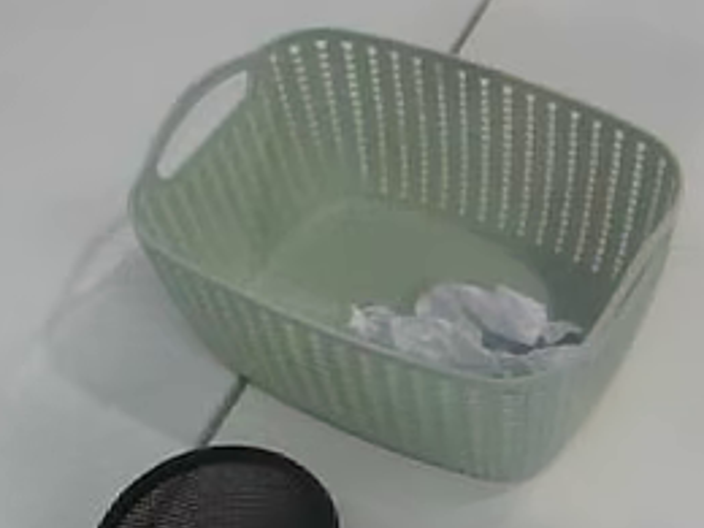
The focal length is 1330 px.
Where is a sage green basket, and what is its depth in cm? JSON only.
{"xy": [377, 169], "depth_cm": 64.8}
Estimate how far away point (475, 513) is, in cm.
56.2
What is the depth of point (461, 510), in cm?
56.4
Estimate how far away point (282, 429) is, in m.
0.59
